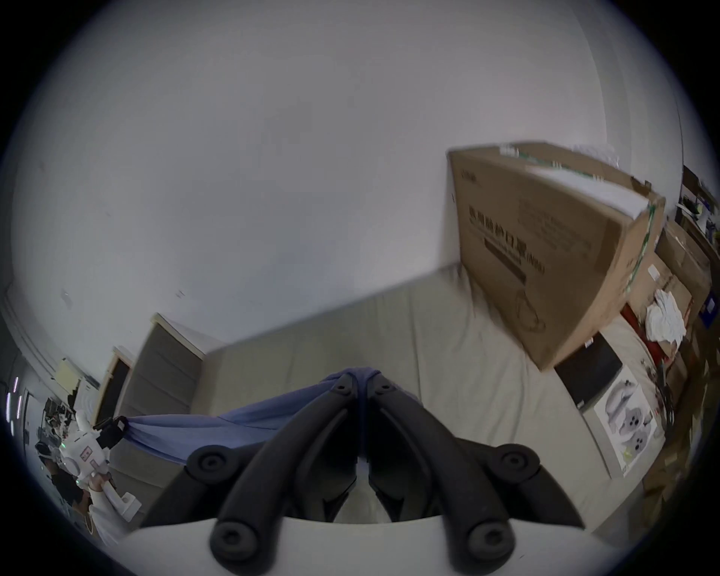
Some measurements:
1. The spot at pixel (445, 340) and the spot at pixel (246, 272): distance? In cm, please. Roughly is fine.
78 cm
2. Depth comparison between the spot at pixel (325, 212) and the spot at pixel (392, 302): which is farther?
the spot at pixel (392, 302)
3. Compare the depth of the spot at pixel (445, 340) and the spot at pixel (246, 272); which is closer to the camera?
the spot at pixel (445, 340)
